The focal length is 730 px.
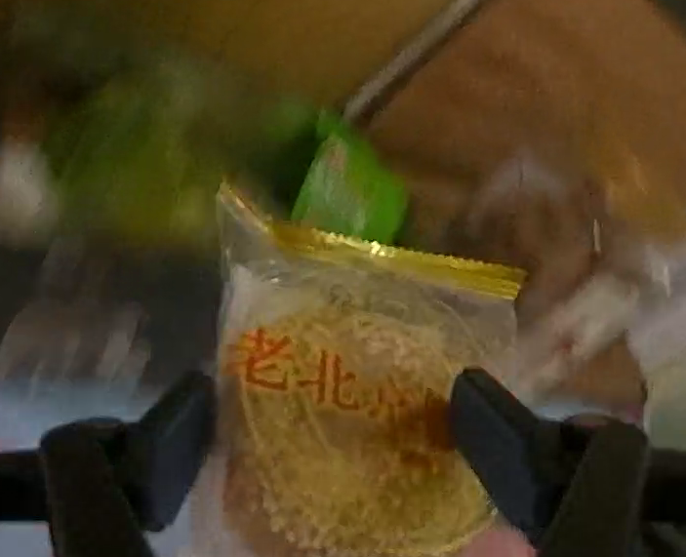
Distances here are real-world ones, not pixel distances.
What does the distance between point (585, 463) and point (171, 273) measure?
156 millimetres

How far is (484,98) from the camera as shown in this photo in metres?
0.430

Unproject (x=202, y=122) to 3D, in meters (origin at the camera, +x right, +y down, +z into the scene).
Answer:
(-0.063, -0.069, 0.314)

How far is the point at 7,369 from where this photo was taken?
8.92 inches

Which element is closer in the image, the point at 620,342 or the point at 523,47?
the point at 523,47

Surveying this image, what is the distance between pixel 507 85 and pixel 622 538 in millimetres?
389

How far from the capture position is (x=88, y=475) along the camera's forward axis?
0.084 meters

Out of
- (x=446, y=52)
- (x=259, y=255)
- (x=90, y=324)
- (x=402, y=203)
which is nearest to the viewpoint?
(x=259, y=255)

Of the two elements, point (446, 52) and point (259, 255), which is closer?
point (259, 255)

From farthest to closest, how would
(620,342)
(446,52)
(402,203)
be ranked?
(620,342) → (446,52) → (402,203)

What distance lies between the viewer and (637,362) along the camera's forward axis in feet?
2.112

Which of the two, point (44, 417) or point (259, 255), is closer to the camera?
point (259, 255)

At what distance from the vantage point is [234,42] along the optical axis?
37.1cm

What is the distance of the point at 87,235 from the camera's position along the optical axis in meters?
0.197

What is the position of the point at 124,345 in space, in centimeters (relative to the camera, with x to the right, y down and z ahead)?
(-7.4, 2.4, 23.8)

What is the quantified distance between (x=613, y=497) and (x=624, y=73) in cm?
42.3

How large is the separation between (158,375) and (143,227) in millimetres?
68

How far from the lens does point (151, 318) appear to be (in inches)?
9.08

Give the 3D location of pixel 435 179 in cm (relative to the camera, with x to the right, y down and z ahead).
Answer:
(6.1, -6.6, 47.5)

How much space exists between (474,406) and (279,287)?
50 mm

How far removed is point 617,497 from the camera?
78 millimetres

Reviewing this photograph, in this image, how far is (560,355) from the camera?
1.281 feet

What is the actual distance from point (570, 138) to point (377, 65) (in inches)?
4.76
